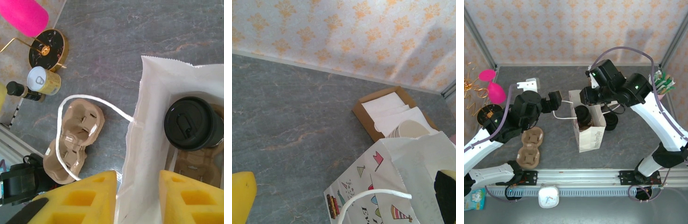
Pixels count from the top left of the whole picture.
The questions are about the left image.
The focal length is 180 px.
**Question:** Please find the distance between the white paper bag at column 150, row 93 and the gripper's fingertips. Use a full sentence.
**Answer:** Right now, the white paper bag at column 150, row 93 is 13.6 centimeters from the gripper tips.

